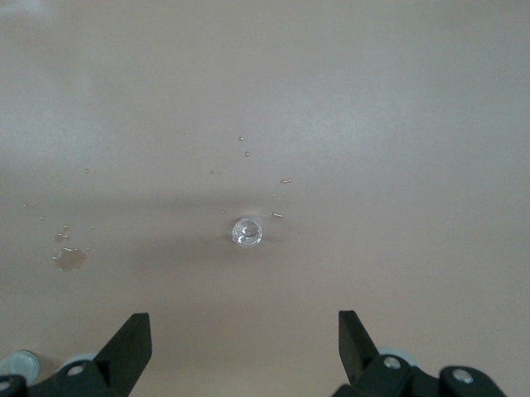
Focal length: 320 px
Width of the cup at (248, 232) greater than 4 inches? Return a boolean.
false
Find the depth of the cup at (248, 232). Report lengths in inches. Just the number.
24.3
